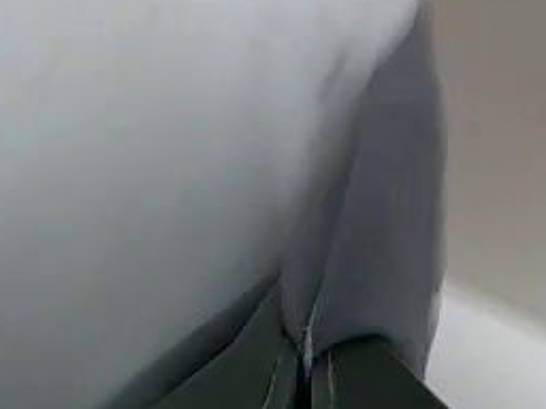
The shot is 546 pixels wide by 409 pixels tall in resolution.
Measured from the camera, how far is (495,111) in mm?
692

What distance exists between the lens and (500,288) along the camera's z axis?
808 millimetres

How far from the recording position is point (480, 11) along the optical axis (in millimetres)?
640

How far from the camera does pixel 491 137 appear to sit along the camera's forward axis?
2.331 feet

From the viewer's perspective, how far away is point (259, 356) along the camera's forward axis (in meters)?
0.103

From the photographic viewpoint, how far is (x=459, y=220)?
0.795m

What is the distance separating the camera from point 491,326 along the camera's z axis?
2.542ft

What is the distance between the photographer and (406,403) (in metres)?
0.087

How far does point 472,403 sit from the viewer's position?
28.31 inches
